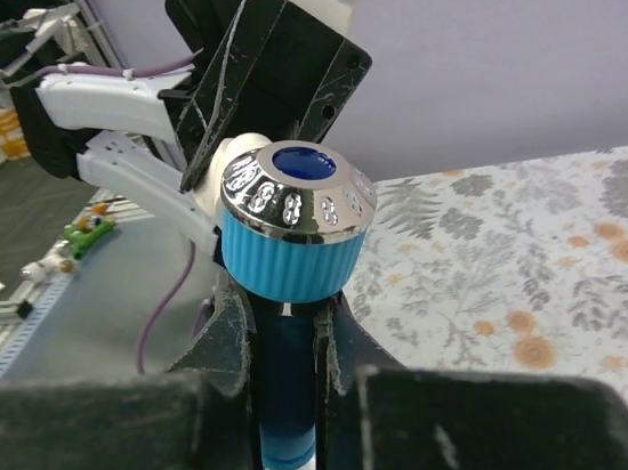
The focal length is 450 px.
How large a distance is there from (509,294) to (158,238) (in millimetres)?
602

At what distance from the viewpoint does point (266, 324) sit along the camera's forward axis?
11.3cm

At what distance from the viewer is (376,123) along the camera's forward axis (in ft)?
2.506

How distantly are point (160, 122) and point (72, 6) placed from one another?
1.347 feet

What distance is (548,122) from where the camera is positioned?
2.363 ft

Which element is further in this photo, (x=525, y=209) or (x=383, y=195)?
(x=383, y=195)

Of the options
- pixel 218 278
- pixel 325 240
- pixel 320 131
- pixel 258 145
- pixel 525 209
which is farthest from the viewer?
pixel 218 278

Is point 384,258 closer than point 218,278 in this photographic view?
Yes

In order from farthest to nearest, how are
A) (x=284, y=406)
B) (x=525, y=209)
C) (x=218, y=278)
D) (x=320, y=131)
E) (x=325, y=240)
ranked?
1. (x=218, y=278)
2. (x=525, y=209)
3. (x=320, y=131)
4. (x=284, y=406)
5. (x=325, y=240)

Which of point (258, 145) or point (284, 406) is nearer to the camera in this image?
point (284, 406)

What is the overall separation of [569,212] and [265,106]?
1.593ft

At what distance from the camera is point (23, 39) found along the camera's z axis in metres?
0.598

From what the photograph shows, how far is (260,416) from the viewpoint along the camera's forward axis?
0.120m

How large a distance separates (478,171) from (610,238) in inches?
8.66

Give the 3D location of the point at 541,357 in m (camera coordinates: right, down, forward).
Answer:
(0.229, 0.123, 0.453)

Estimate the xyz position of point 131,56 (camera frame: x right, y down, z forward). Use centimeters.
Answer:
(-29.8, -29.2, 71.8)

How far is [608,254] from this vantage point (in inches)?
20.59

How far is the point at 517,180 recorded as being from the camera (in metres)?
0.667

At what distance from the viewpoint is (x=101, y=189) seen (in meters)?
1.067

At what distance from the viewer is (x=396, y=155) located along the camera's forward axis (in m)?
0.798

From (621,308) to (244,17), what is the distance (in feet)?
1.527

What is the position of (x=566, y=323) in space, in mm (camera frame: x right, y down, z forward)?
(265, 93, 473)

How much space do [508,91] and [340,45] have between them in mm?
533
